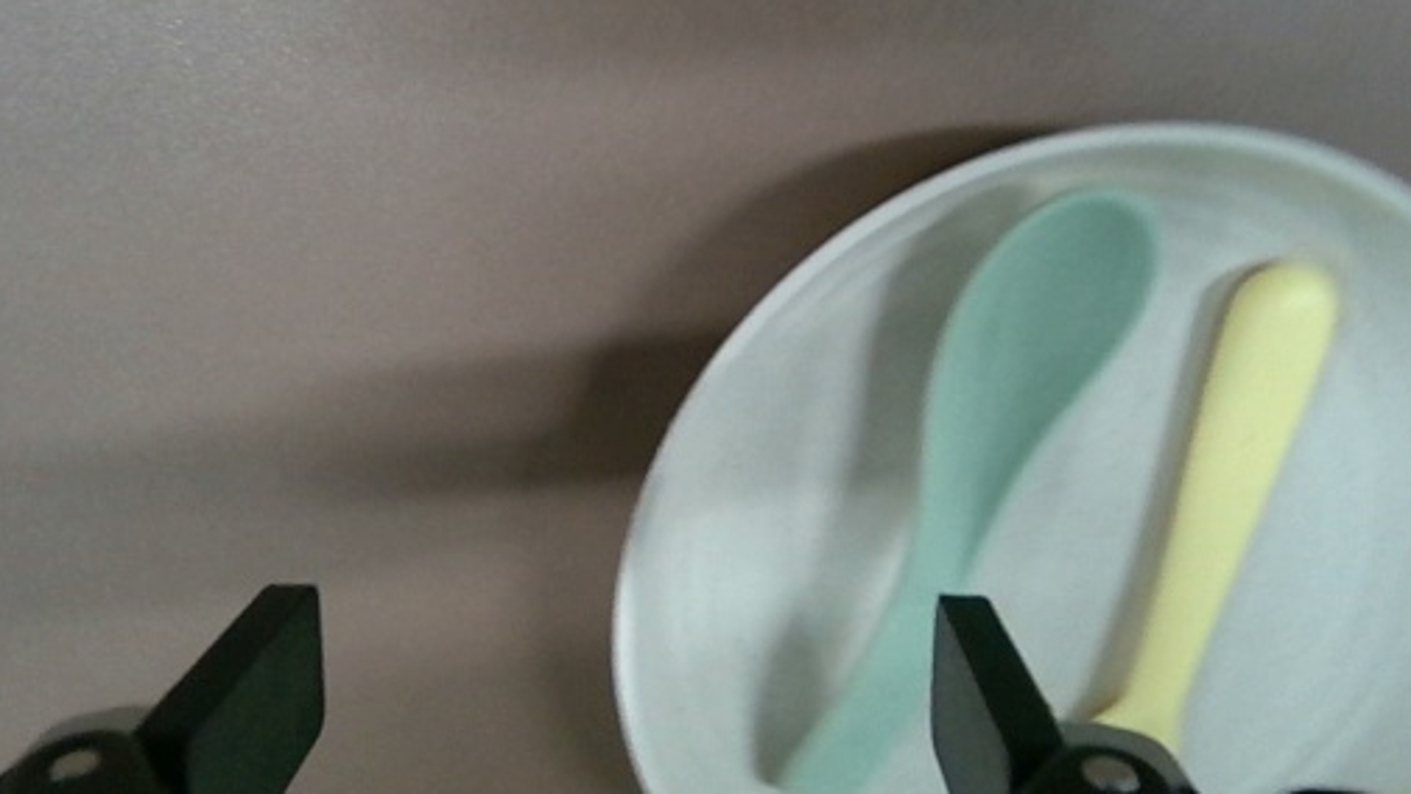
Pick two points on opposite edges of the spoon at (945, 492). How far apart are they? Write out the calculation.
Real span: about 15.0 cm
Edges: (784, 789), (1110, 191)
Apparent span = sqrt((1110 - 784)^2 + (789 - 191)^2) = 681 px
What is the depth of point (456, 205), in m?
0.207
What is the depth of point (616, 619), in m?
0.213
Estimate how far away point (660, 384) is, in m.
0.222
